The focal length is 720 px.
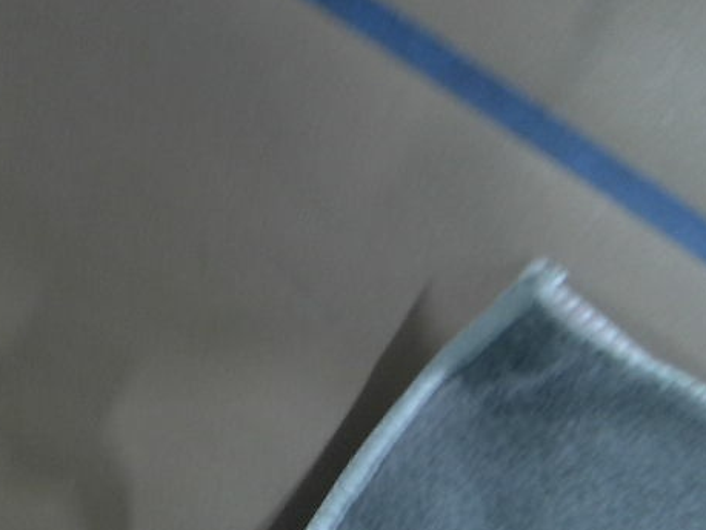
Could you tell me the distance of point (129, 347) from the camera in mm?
168

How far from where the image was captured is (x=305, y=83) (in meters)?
0.173

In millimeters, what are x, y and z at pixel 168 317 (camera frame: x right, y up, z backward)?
(-44, -13, -169)

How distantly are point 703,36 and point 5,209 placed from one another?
177 mm

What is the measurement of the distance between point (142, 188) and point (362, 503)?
0.094 metres

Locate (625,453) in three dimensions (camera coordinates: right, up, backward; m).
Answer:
(0.069, -0.048, -0.187)

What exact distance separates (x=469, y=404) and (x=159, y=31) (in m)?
0.118

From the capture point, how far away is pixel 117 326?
0.167 meters

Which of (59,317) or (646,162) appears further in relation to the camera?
(646,162)

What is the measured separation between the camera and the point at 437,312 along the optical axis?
18.0cm

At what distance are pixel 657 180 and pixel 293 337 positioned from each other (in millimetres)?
100

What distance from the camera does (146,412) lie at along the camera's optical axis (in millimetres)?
169

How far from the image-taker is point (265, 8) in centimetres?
17.1

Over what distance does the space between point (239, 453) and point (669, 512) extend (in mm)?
112

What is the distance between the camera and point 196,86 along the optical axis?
16.9cm

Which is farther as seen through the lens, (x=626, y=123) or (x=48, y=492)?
(x=626, y=123)

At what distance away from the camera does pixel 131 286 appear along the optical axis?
0.168 m

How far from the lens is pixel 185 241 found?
0.169m

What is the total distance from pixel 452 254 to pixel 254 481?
2.94 inches

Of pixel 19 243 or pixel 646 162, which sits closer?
pixel 19 243

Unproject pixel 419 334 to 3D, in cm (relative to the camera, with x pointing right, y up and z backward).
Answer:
(1.6, -1.7, -17.9)
